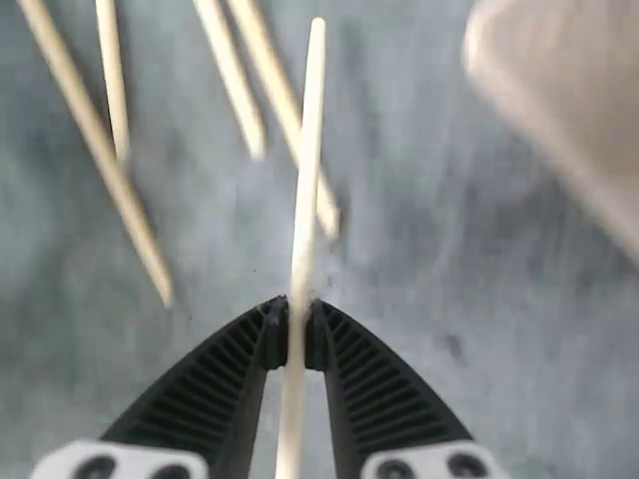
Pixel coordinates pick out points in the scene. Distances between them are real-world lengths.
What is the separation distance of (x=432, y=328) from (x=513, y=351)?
36 mm

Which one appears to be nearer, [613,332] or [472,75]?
[472,75]

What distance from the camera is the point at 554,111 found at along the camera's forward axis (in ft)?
0.509

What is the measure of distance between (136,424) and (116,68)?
123 millimetres

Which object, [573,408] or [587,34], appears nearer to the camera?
[587,34]

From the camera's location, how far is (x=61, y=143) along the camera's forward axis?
6.33 inches

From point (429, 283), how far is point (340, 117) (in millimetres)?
72

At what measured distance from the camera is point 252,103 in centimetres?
15.7

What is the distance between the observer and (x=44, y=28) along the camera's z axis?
150mm

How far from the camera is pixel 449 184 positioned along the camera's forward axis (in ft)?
0.542

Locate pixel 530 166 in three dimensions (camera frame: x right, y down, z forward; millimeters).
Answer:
(73, -27, 163)

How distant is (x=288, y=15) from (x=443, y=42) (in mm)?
53

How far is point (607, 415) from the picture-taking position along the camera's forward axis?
0.196 metres

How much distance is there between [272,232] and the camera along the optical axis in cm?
17.0

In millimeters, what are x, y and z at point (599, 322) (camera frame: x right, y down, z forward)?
(109, 33, 182)

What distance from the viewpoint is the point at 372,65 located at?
0.508 feet

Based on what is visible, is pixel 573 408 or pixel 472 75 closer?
pixel 472 75
